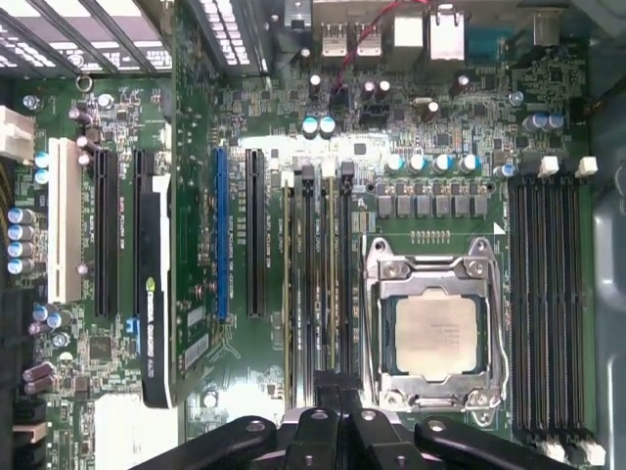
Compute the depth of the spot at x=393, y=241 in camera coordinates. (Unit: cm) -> ~21.3 cm
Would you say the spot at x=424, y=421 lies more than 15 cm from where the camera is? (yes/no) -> no
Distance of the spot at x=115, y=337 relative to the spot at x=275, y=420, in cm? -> ~9.9 cm
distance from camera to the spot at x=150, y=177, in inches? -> ~6.1 in
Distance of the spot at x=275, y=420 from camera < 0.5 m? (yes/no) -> yes
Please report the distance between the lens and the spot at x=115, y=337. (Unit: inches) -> ~8.3 in
